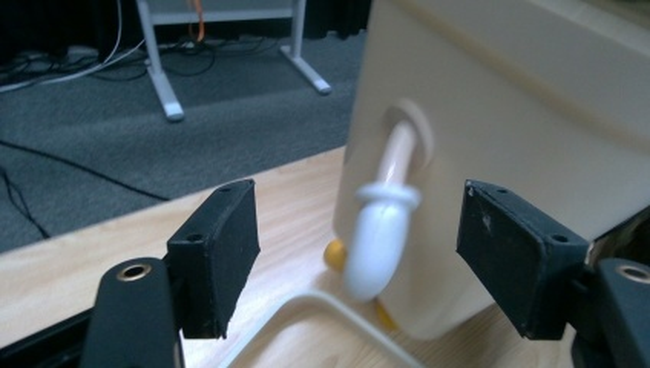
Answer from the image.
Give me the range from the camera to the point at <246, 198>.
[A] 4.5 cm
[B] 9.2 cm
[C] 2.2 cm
B
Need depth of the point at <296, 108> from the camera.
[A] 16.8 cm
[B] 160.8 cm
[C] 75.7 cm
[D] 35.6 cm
B
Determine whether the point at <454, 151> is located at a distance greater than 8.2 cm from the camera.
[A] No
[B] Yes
B
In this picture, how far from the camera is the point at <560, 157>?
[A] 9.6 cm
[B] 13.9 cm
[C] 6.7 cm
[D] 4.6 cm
B
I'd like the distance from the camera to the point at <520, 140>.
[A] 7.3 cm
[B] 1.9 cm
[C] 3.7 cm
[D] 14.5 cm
D
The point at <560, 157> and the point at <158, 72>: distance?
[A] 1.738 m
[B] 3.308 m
A
